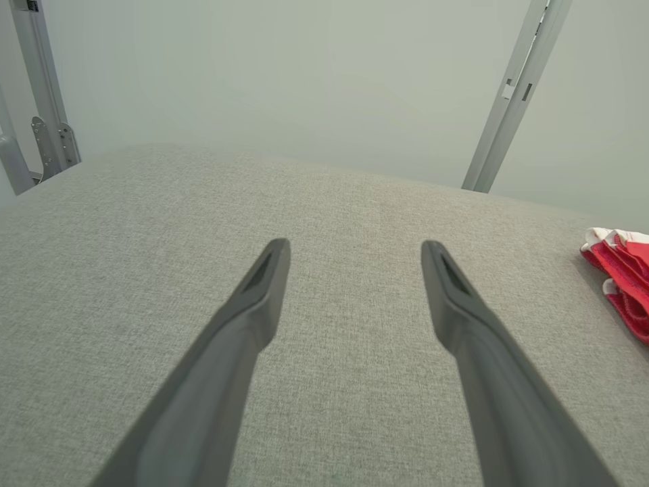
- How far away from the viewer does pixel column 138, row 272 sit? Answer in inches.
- roughly 9.9 in
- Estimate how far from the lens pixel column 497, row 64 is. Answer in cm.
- roughly 62.6 cm
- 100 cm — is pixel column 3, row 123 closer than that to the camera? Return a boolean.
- true
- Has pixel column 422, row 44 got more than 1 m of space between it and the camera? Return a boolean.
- false
